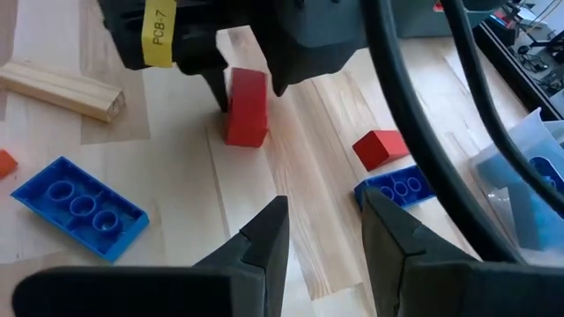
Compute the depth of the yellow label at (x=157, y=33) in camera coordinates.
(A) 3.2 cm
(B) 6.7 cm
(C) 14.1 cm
(C) 14.1 cm
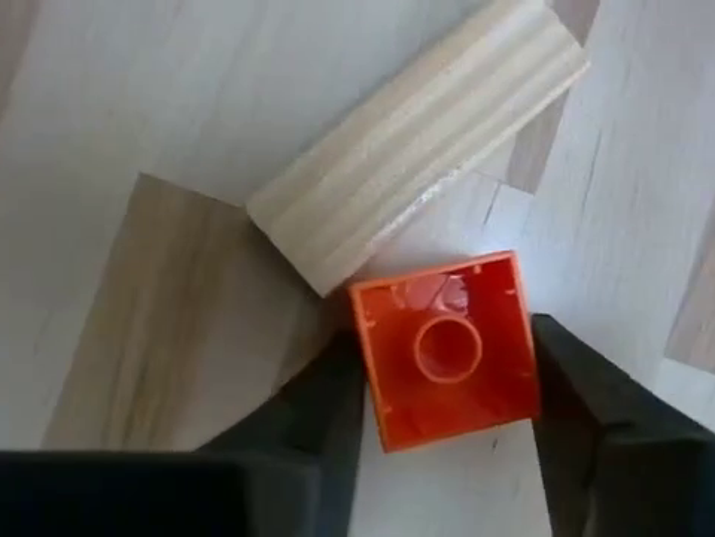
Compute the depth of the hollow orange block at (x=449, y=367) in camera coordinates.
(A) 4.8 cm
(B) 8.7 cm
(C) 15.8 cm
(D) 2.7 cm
(B) 8.7 cm
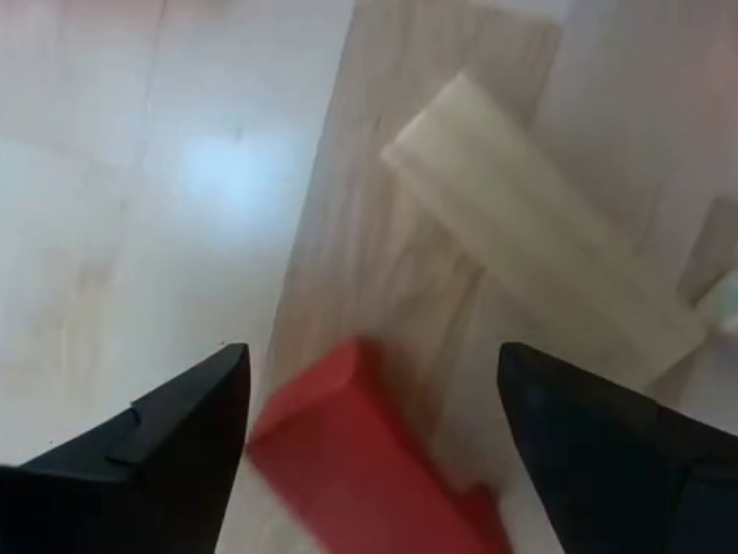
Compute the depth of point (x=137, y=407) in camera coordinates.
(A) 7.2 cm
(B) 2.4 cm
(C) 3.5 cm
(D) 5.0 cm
(A) 7.2 cm
